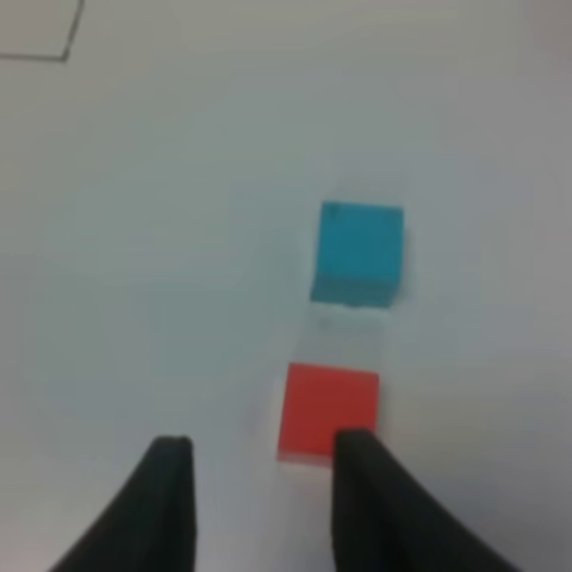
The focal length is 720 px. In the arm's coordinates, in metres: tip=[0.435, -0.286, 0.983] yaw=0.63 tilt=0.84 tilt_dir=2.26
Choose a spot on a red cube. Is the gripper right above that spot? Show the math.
Red cube: at (327, 409)
Where the gripper would land: (254, 571)
Error right in the image ≈ 0.033 m
Error up in the image ≈ 0.060 m
Image right, in the arm's axes = (cos(yaw), sin(yaw)) = (cos(0.63), sin(0.63)) = (0.808, 0.589)
Image up, in the arm's axes = (-sin(yaw), cos(yaw)) = (-0.589, 0.808)
Move = error right × image right + error up × image up = 0.033 × (0.808, 0.589) + 0.060 × (-0.589, 0.808) = (-0.009, 0.068) m
Goal = tip + move = (0.435, -0.286) + (-0.009, 0.068) = (0.426, -0.218) m
Distance to move = √((-0.009)² + 0.068²) = 0.069 m
Lined up (within 0.02 m)? 0.069 ≥ 0.02, so no
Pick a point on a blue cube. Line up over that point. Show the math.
Blue cube: at (360, 250)
Where the gripper would land: (254, 571)
Error right in the image ≈ 0.053 m
Error up in the image ≈ 0.134 m
Image right, in the arm's axes = (cos(yaw), sin(yaw)) = (cos(0.63), sin(0.63)) = (0.808, 0.589)
Image up, in the arm's axes = (-sin(yaw), cos(yaw)) = (-0.589, 0.808)
Move = error right × image right + error up × image up = 0.053 × (0.808, 0.589) + 0.134 × (-0.589, 0.808) = (-0.036, 0.139) m
Goal = tip + move = (0.435, -0.286) + (-0.036, 0.139) = (0.399, -0.147) m
Distance to move = √((-0.036)² + 0.139²) = 0.144 m
Lined up before the move (within 0.02 m)? 0.144 ≥ 0.02, so no
